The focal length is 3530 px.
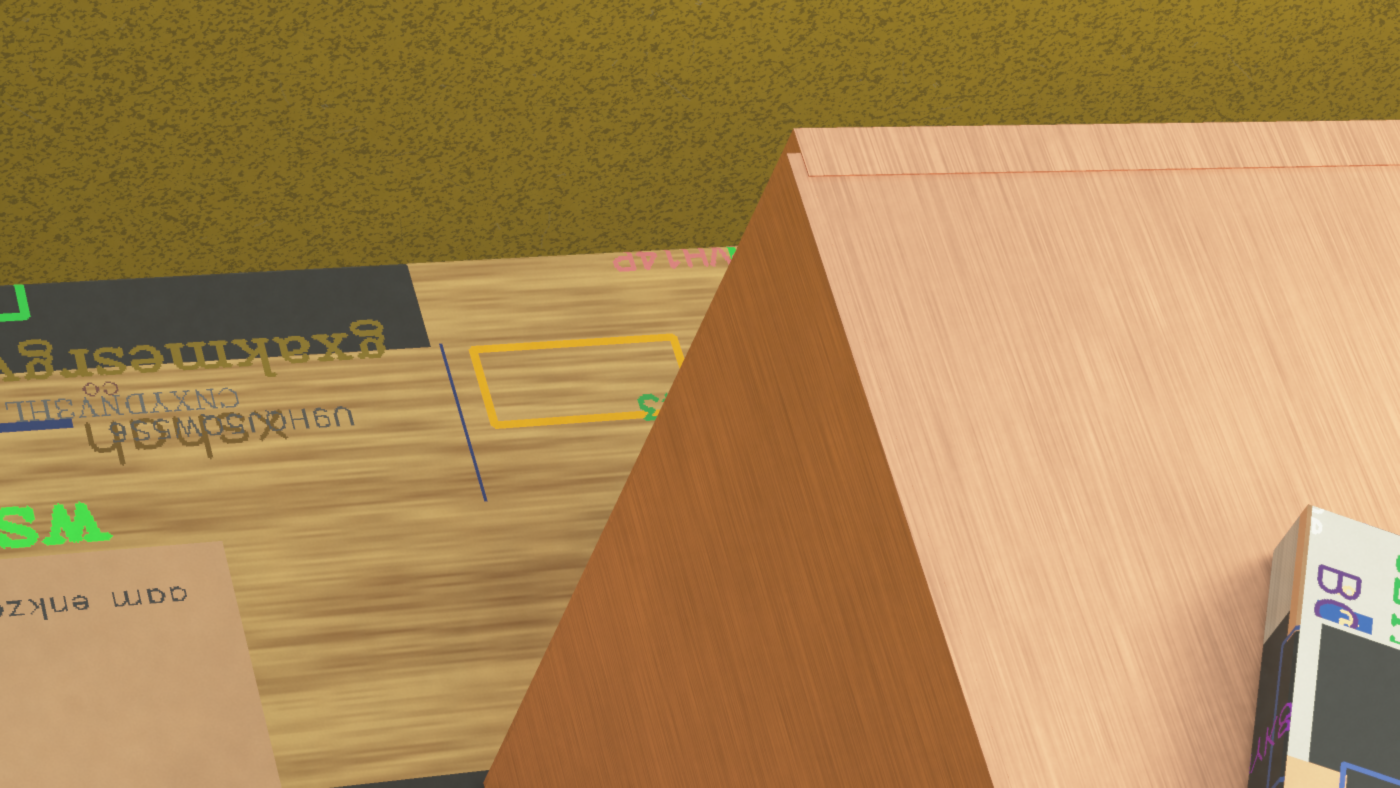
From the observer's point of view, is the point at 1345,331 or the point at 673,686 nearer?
the point at 1345,331

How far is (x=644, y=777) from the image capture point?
928mm

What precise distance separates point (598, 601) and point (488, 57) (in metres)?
0.634

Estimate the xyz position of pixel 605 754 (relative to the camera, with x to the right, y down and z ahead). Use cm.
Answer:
(-2.6, 9.7, 95.5)

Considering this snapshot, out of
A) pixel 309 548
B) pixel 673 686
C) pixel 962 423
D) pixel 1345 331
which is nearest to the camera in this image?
pixel 962 423

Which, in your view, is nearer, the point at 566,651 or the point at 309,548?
the point at 566,651

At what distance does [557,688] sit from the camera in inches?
38.96

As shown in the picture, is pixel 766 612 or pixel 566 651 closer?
pixel 766 612

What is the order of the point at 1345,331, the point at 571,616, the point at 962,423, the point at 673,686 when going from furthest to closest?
the point at 571,616
the point at 673,686
the point at 1345,331
the point at 962,423

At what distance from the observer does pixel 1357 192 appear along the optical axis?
869mm

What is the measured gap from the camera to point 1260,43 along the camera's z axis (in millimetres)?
1710

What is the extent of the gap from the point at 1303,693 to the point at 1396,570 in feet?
0.146

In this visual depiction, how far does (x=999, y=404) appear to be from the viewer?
2.612ft

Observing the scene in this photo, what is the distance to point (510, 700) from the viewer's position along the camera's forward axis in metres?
1.087

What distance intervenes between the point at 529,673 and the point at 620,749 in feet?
0.507

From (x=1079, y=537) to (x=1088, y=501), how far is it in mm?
11

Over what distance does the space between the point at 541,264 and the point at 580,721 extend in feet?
0.846

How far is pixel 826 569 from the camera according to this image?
0.811m

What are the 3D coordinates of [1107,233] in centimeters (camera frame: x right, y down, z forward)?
(9.7, -3.8, 83.7)

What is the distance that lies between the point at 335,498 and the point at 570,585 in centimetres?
7.9

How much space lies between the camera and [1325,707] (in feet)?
2.445

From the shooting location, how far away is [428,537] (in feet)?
3.654

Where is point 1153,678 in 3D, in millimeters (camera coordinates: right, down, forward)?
(98, 61, 763)
